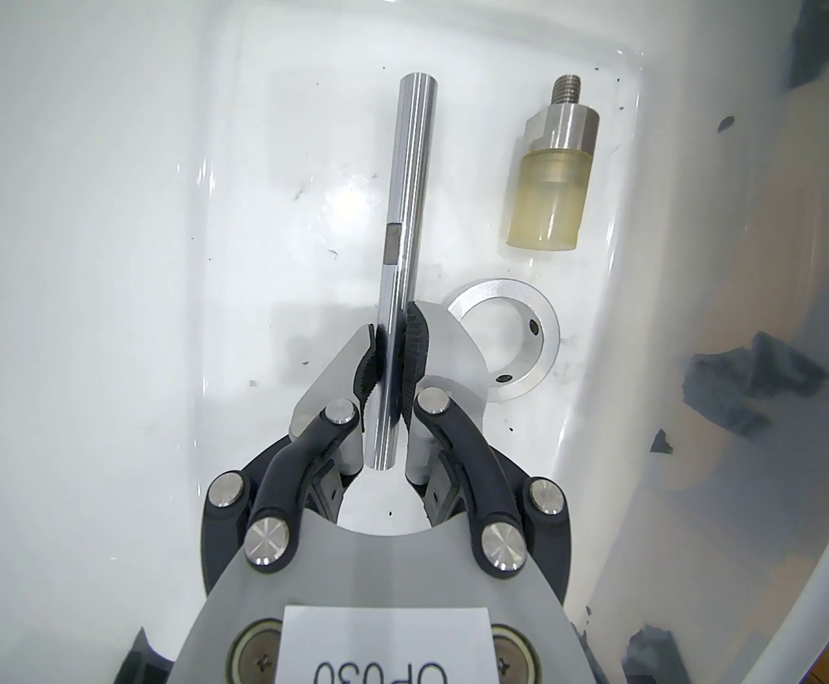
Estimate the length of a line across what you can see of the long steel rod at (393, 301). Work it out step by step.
Actual span ≈ 14.5 cm
Edges: (375, 468), (419, 73)
Span in pixels = √((419 − 375)² + (468 − 73)²) = 397 px
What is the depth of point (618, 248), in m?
0.125
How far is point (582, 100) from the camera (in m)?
0.114
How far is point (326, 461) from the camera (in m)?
0.079
